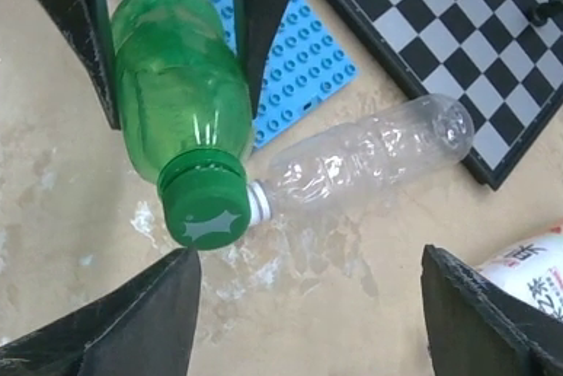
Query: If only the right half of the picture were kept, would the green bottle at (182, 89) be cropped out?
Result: yes
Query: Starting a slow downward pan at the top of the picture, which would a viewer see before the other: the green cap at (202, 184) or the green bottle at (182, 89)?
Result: the green bottle
